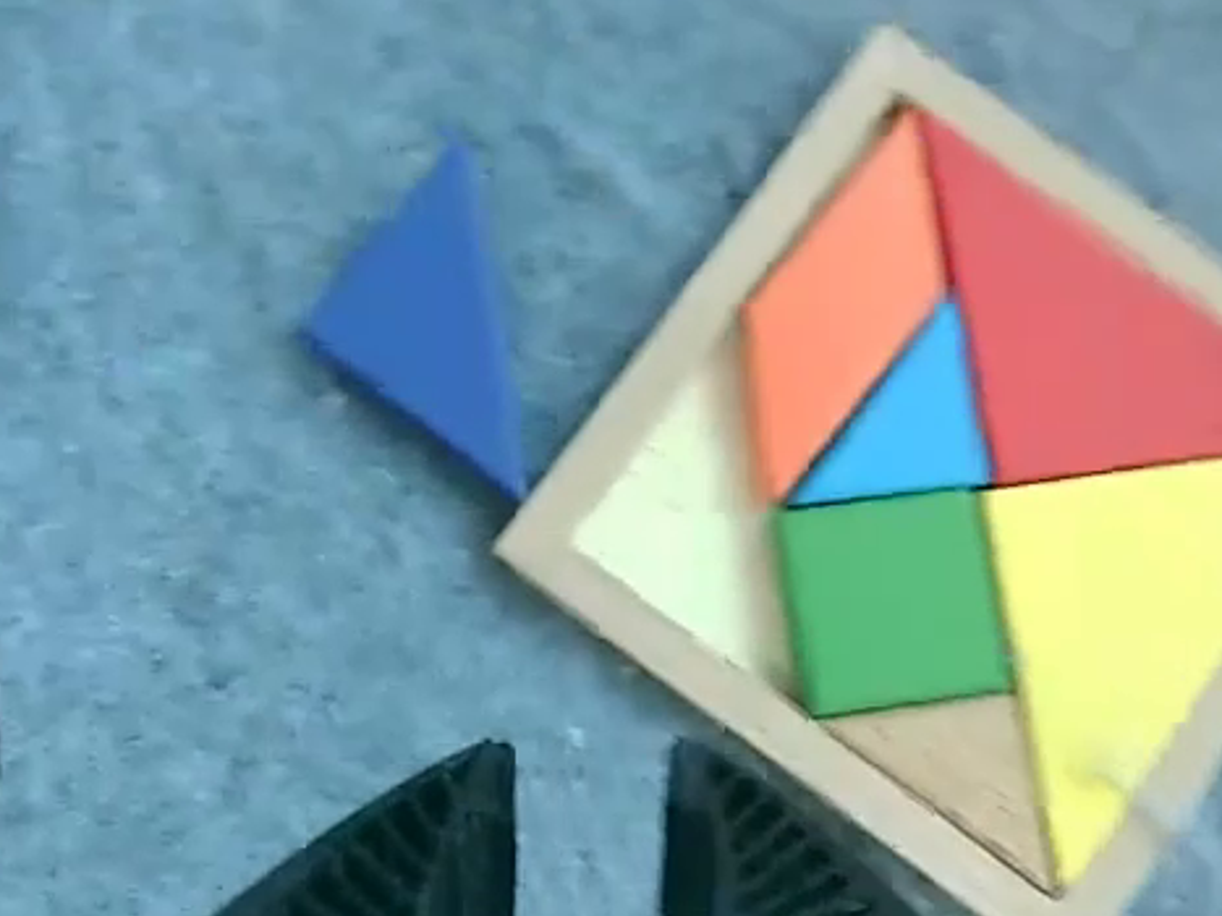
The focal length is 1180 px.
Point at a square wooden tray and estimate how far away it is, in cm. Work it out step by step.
Pixel: (710, 307)
Opposite edges: (780, 769), (1176, 229)
Size in pixels = sqrt((1176 - 780)^2 + (769 - 229)^2) = 670 px
True size ≈ 11.7 cm
Distance = focal length * true size / size in pixels = 1180 * 11.7 / 670 = 20.6 cm
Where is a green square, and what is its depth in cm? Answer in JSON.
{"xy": [890, 603], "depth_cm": 19.9}
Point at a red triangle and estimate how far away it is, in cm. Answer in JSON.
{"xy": [1105, 346], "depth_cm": 20.4}
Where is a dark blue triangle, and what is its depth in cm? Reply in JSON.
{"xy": [425, 336], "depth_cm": 19.9}
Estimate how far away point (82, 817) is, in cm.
19.9
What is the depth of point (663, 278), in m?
0.21
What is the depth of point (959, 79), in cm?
20.9
